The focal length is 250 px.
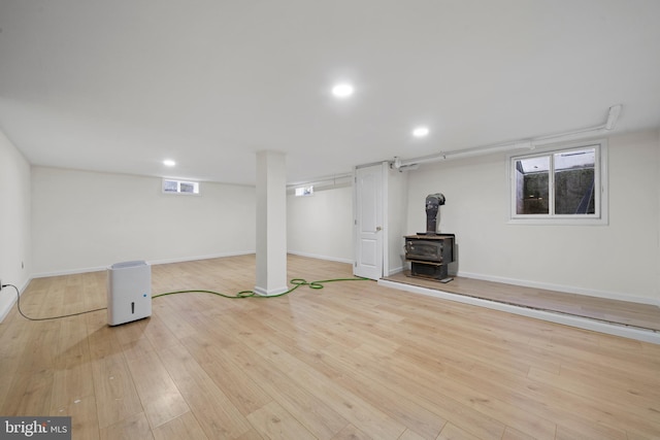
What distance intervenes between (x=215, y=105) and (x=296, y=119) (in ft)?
2.78

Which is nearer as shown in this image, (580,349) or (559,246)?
(580,349)

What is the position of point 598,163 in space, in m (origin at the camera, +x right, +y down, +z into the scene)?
(3.99, -0.84, 3.64)

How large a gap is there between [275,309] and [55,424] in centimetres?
212

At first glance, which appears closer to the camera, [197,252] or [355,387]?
[355,387]

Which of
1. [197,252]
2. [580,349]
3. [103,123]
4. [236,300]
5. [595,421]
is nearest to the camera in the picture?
[595,421]

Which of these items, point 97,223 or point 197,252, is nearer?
point 97,223

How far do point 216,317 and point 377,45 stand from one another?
336 cm

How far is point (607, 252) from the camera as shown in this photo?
3.54 meters

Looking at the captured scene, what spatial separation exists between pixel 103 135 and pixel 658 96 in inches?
252

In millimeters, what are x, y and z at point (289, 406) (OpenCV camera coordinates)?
(-274, 1253, 1646)

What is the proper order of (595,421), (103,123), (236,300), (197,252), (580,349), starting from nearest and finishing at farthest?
(595,421) < (580,349) < (103,123) < (236,300) < (197,252)

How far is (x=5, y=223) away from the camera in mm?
3217

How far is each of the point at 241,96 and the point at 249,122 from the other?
62cm

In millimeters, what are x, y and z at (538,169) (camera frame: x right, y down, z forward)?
(3582, -867, 4203)

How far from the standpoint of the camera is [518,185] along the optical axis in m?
4.35

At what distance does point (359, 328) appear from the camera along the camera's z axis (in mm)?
2830

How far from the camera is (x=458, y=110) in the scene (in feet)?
8.65

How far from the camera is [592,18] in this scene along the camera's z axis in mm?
1400

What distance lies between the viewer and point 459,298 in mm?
3688

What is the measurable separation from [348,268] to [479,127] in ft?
13.7

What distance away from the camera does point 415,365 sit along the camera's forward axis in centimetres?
211

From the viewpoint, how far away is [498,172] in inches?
175
